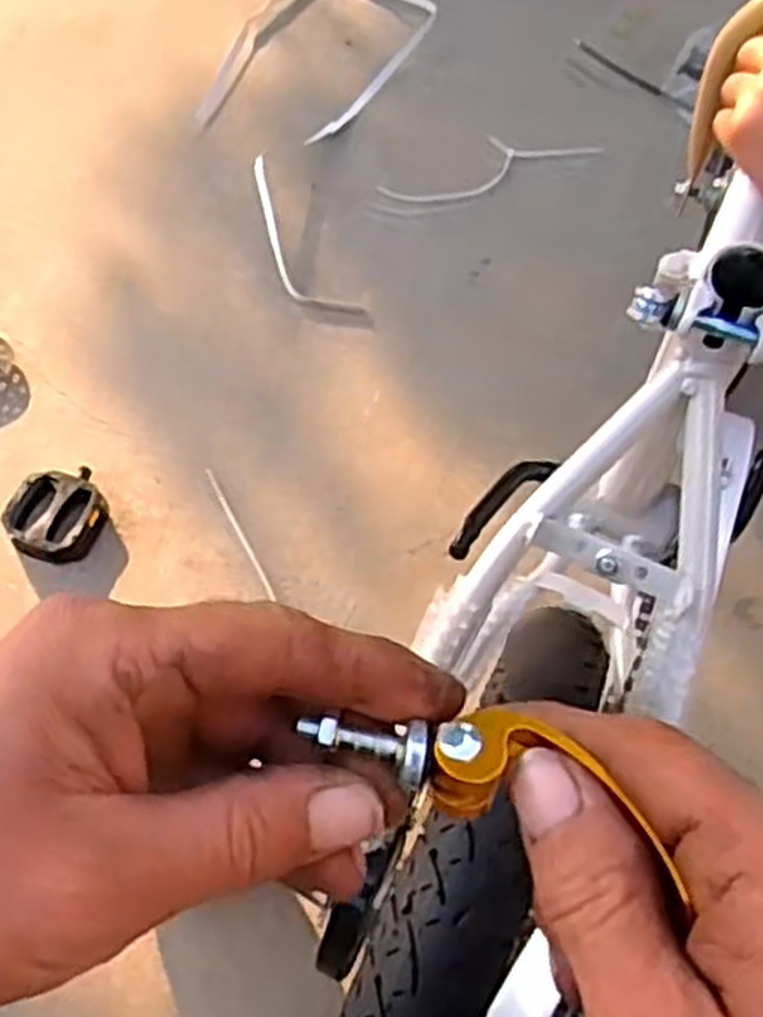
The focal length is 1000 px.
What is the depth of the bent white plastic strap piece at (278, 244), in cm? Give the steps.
Opposite edges: (255, 157), (362, 316)
Actual span ≈ 19.3 cm
Apparent span = √((362 − 255)² + (316 − 157)²) = 192 px
Distance = focal length × actual span ÷ apparent span = 1000 × 19.3 ÷ 192 = 100.5 cm
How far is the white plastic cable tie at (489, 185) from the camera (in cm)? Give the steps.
Opposite edges: (375, 189), (602, 148)
Actual span ≈ 25.4 cm
Apparent span = √((602 − 375)² + (189 − 148)²) = 231 px
Distance = focal length × actual span ÷ apparent span = 1000 × 25.4 ÷ 231 = 110.0 cm
